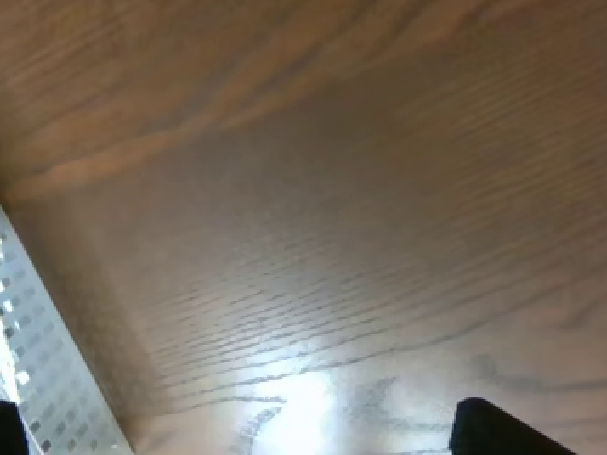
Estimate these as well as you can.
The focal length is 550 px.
(1) What is the depth value of the surface at (x=28, y=241) in m? Roughly is fine.
Solution: approx. 0.35 metres
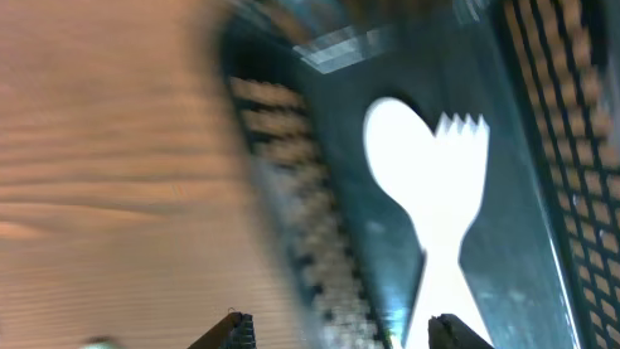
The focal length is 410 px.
(2) What is the depth value of the surface at (x=43, y=258) in m? Roughly is fine.
Solution: approx. 0.27 metres
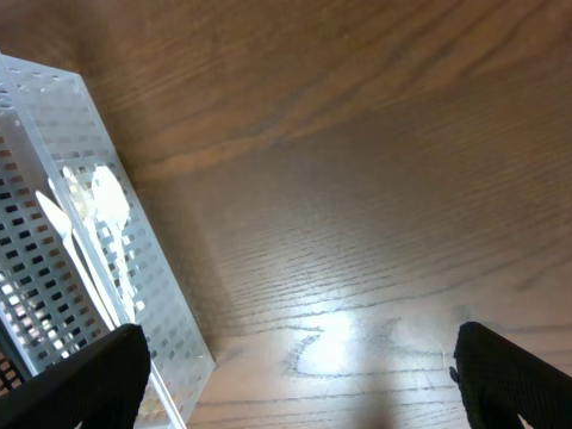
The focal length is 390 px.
(3) What is the depth value of the surface at (x=551, y=51) in m? Roughly is fine.
Solution: approx. 0.27 metres
